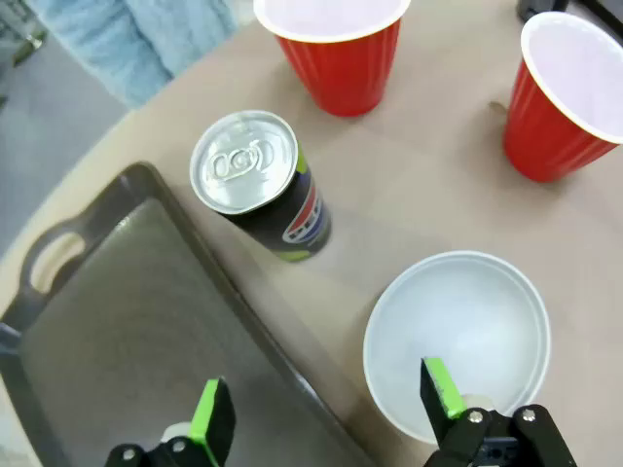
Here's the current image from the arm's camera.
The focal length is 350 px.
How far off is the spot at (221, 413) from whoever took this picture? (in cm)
10.9 cm
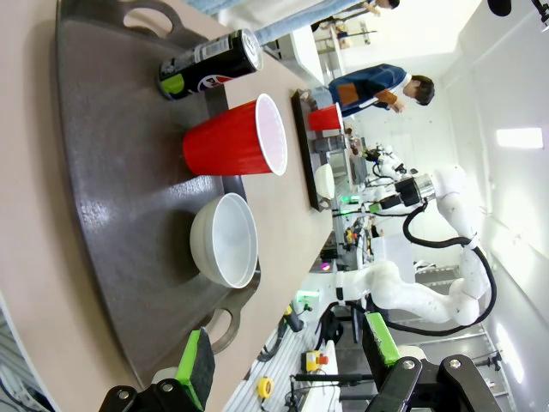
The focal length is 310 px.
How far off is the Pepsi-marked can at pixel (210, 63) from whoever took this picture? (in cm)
29.5 cm
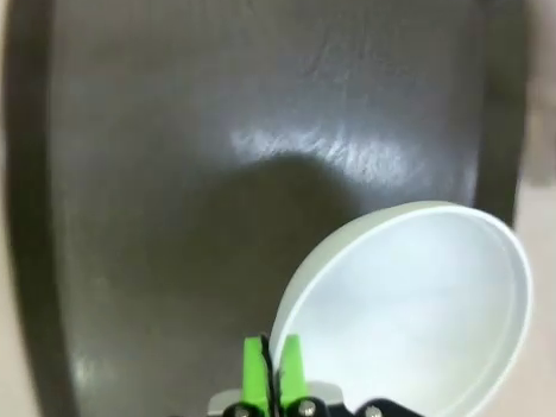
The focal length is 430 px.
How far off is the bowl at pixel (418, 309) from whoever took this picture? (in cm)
16.0 cm
